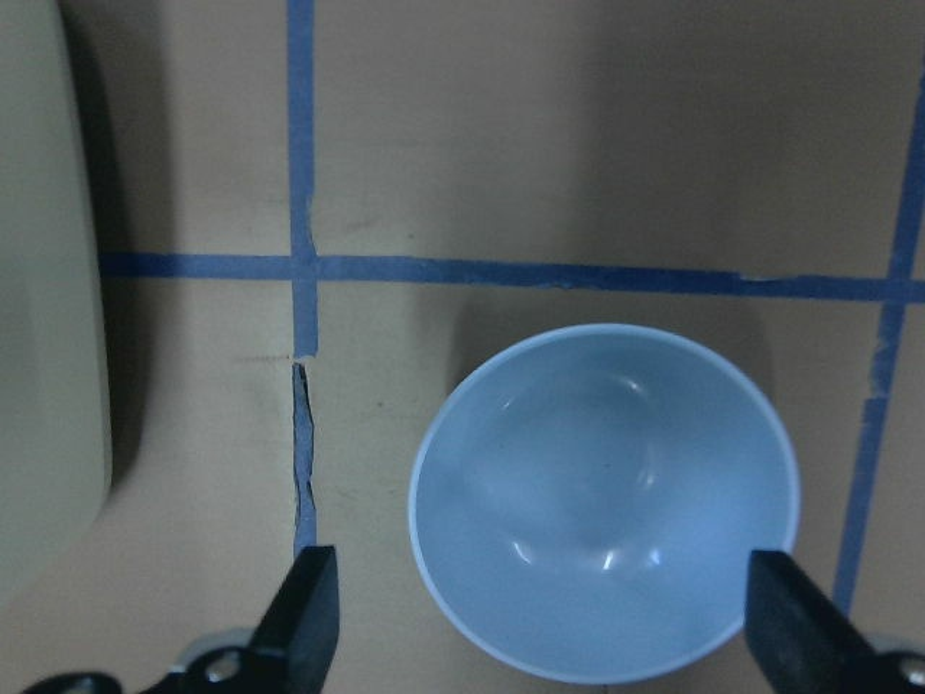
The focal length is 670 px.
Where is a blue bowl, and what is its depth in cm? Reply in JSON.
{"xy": [601, 477], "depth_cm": 28.2}
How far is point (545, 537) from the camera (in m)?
0.29
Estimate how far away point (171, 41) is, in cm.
25.4
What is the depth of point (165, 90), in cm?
25.8
